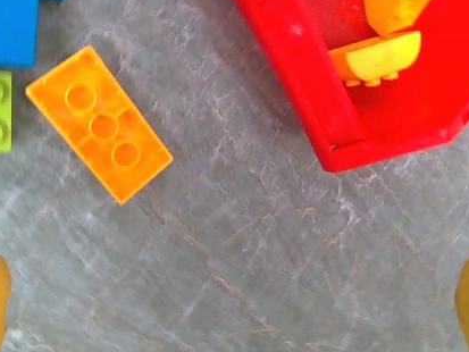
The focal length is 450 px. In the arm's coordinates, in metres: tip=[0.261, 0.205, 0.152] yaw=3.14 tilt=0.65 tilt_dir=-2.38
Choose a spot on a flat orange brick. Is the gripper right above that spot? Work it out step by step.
Flat orange brick: at (99, 124)
Spot straight below the gripper: (108, 188)
Offset right in the picture ≈ -0.003 m
Offset up in the picture ≈ 0.028 m
Picture right, in the arm's axes = (cos(yaw), sin(yaw)) = (cos(3.14), sin(3.14)) = (-1.000, 0.002)
Picture up, in the arm's axes = (-sin(yaw), cos(yaw)) = (-0.002, -1.000)
Move = offset right × picture right + offset up × picture up = -0.003 × (-1.000, 0.002) + 0.028 × (-0.002, -1.000) = (0.003, -0.028) m
Target = tip + move = (0.261, 0.205) + (0.003, -0.028) = (0.264, 0.177) m
Distance to move = √(0.003² + (-0.028)²) = 0.028 m
Lined up (within 0.02 m)? 0.028 ≥ 0.02, so no
